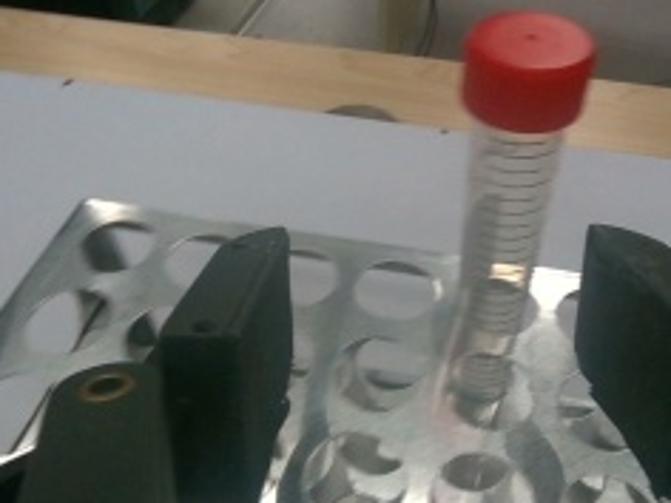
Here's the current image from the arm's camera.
Q: If I'm looking through this camera, how far away is the point at (x=89, y=291)?
A: Looks like 14.7 centimeters.
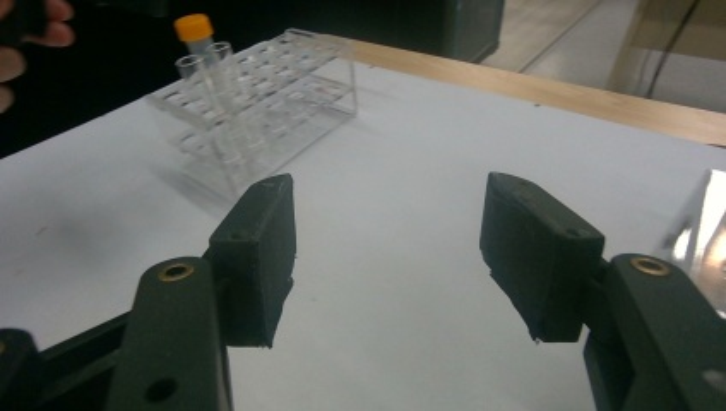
Q: If I'm looking through this camera, how far away is the point at (x=298, y=105)?
A: Looks like 33.6 centimeters.
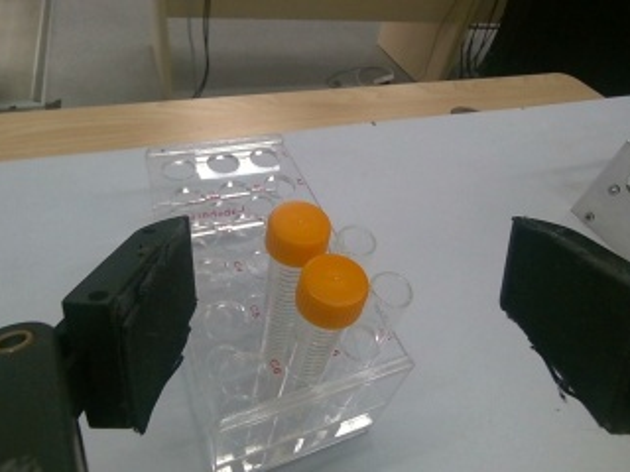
Q: If I'm looking through this camera, how far away is the point at (x=538, y=325)?
A: Looks like 8.9 centimeters.
